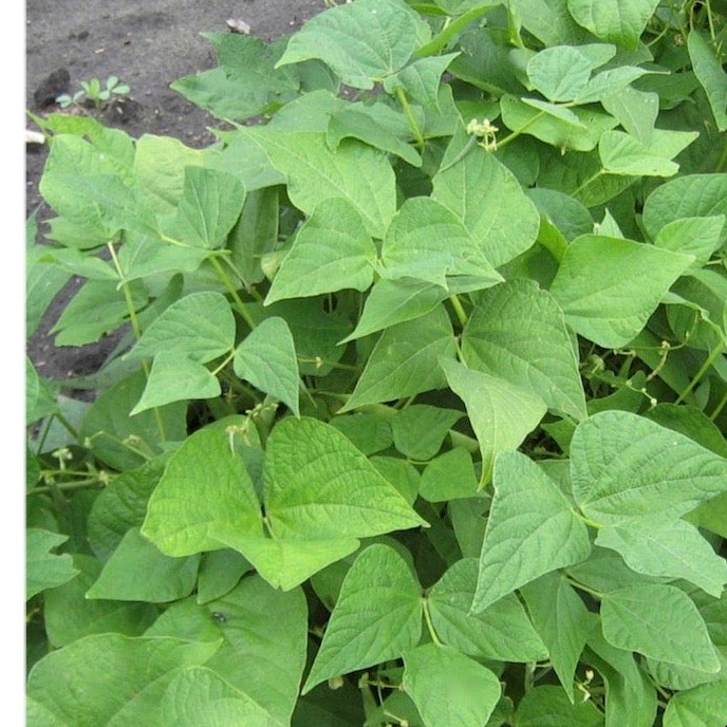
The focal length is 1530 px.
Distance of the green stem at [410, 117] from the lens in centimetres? 94.8
